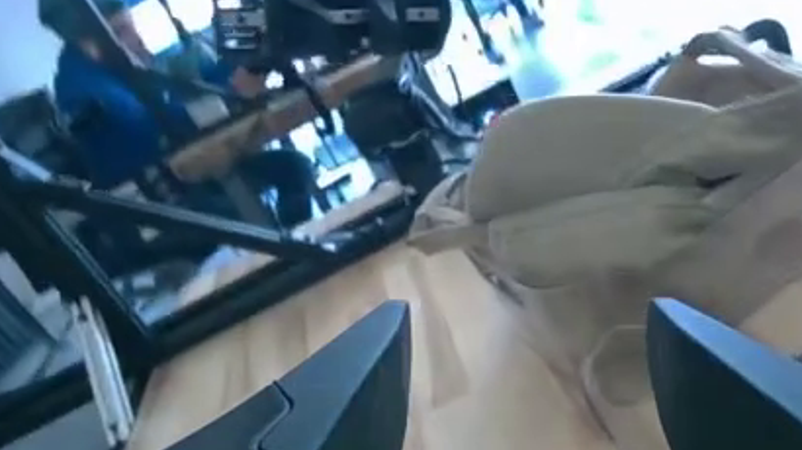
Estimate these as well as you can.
Prompt: From the fingertips, how far forward (along the gripper axis) is the tan hat at (660,171) (centimetres)?
Response: 23.5 cm

Prompt: Is the gripper pointing at the tan hat at (660,171) tightly enough, meaning within 4 cm?
Response: no

